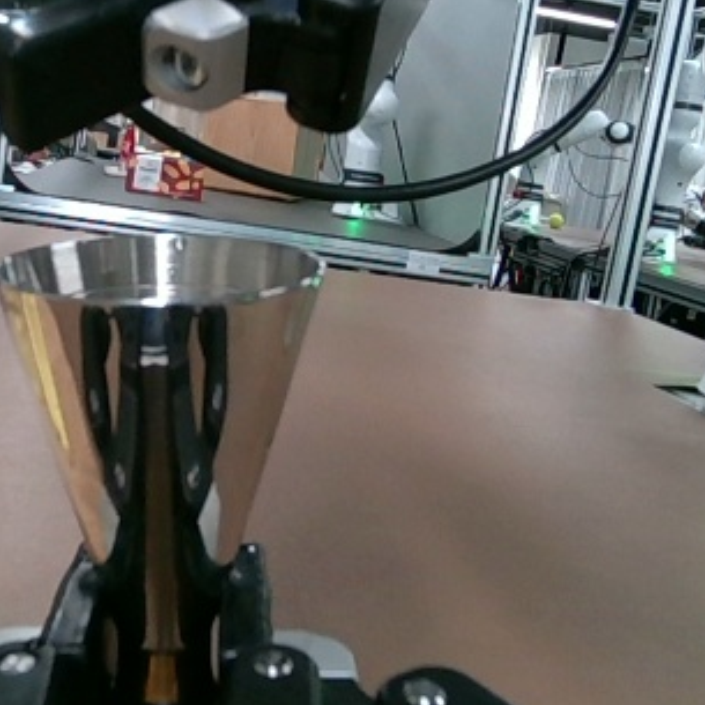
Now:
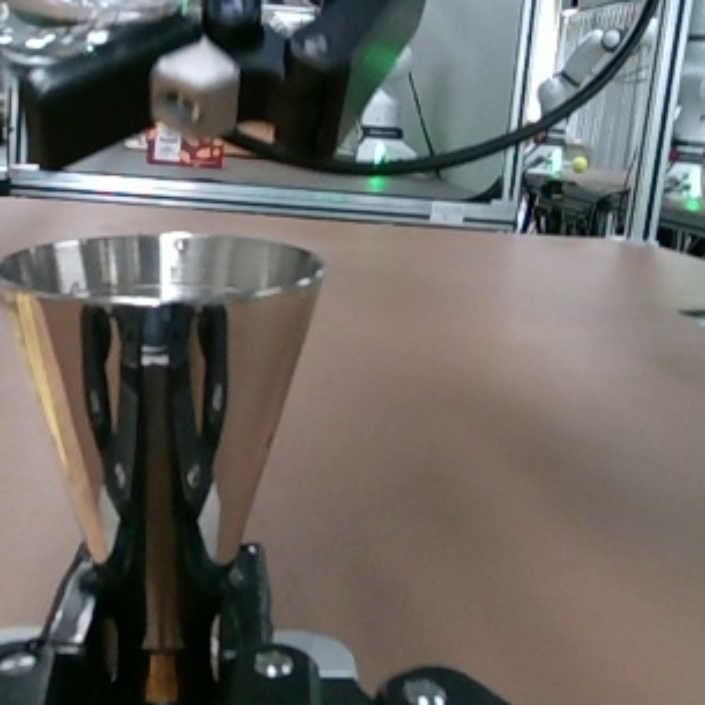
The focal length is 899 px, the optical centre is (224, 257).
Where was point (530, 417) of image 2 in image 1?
[504, 497]
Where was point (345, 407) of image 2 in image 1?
[311, 477]
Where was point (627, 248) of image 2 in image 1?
[602, 313]
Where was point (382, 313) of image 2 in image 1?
[354, 369]
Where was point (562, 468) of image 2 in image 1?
[537, 559]
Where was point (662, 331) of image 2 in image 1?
[636, 404]
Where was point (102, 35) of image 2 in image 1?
moved
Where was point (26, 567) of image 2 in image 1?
out of view
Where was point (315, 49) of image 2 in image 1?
moved
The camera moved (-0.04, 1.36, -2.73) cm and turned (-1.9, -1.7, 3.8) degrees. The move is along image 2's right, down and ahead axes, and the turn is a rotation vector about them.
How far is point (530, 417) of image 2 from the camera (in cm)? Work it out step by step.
Match in image 1: (504, 497)
Lens distortion: small
With the camera's turn undone = (504, 497) rotated by (1.9, 1.7, -3.8) degrees = (546, 448)
Parallax in y = 448 − 417 = 31 px
Pixels from centre = 448 − 257 = 191 px
Depth = (focal length × move down − pixels from centre × move ahead) / parallax = (899 × 1.36 − 191 × (-2.73)) / 31 = (1222.64 − (-521.43)) / 31 = 1744.07 / 31 = 56.3 cm
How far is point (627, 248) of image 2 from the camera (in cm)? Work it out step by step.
Match in image 1: (602, 313)
Lens distortion: small
With the camera's turn undone = (602, 313) rotated by (1.9, 1.7, -3.8) degrees = (635, 257)
Parallax in y = 257 − 248 = 9 px, too small to triangulate
Estimated depth ≈ 147.1 cm
